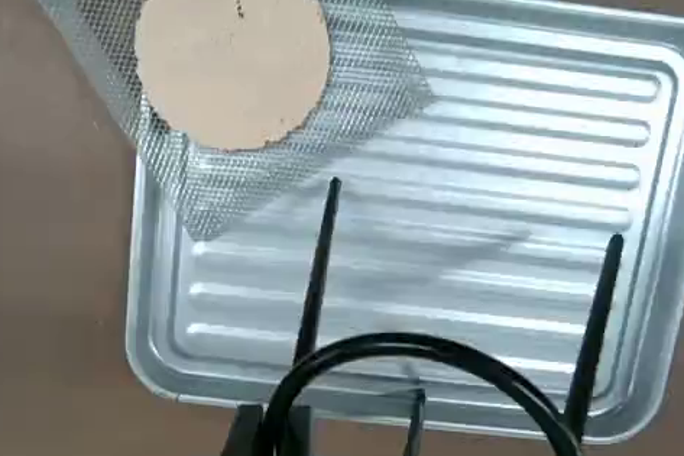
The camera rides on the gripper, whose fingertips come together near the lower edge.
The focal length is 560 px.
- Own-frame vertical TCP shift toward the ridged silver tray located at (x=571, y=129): up
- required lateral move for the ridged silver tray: right
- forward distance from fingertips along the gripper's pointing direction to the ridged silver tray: 11.5 cm
